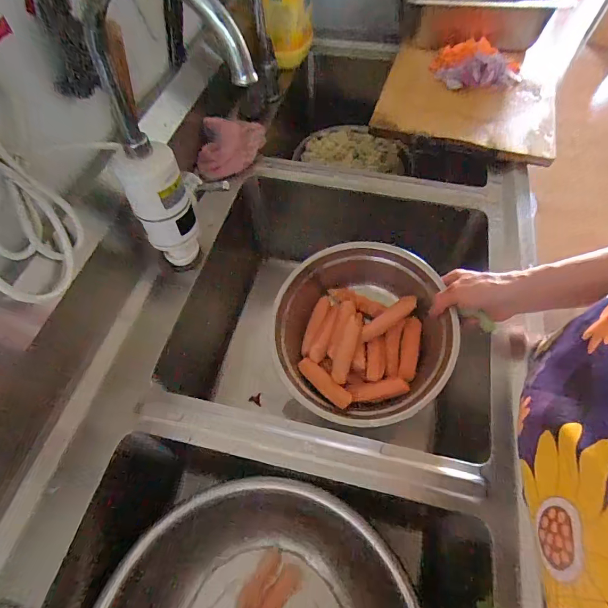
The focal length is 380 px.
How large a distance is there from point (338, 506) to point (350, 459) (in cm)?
12.7

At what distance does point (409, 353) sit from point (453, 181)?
13.13 inches

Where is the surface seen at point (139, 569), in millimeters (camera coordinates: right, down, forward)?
(-224, 362, 517)

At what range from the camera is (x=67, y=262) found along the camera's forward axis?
417mm

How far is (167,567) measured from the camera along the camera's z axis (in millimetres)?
530

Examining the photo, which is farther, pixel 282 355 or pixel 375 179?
pixel 375 179

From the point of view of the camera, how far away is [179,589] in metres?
0.52

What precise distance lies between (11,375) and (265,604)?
19.21 inches

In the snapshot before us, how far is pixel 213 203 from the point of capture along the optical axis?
66.6 cm

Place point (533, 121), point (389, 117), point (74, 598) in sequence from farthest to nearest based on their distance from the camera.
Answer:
point (389, 117) > point (533, 121) > point (74, 598)

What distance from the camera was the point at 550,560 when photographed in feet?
0.79

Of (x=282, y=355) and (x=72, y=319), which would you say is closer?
(x=282, y=355)

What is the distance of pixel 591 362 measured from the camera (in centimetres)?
27.6

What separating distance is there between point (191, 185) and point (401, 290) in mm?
333

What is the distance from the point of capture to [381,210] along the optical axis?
25.86 inches

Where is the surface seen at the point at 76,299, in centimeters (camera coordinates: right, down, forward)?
(-34.9, -0.7, 58.2)

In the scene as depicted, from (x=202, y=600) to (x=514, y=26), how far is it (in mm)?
1399

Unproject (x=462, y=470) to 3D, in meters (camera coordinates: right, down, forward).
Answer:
(0.174, 0.183, 0.417)

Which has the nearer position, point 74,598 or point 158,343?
point 74,598

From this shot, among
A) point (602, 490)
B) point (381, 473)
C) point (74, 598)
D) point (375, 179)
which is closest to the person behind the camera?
point (602, 490)

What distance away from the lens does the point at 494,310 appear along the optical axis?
47.0 cm

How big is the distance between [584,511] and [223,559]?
1.644 ft

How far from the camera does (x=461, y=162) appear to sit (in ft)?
2.19
